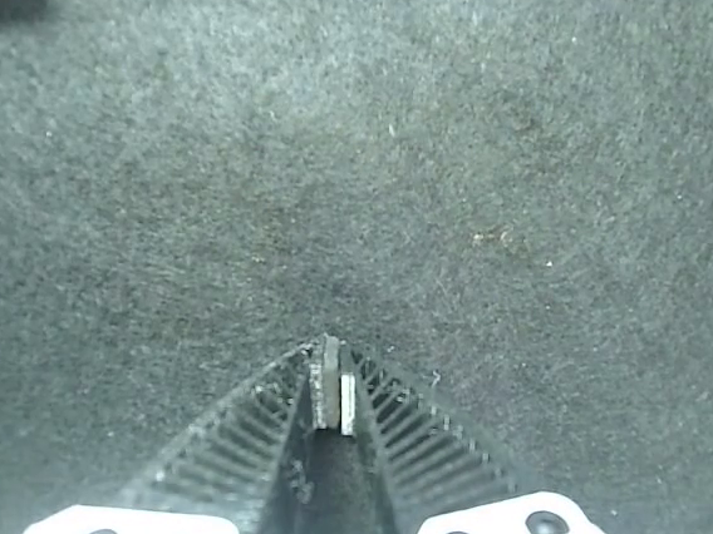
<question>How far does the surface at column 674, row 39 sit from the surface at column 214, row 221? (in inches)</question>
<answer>Approximately 4.4 in.</answer>
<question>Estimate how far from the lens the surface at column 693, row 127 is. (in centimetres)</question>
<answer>Maybe 12.8 cm.</answer>
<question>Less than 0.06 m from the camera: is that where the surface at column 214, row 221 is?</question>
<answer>no</answer>
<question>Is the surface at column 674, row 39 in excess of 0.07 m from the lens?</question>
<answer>yes</answer>
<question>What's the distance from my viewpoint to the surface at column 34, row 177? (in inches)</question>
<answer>Depth: 5.1 in.</answer>
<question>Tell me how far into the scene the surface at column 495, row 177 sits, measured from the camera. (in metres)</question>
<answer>I'd say 0.129 m.</answer>
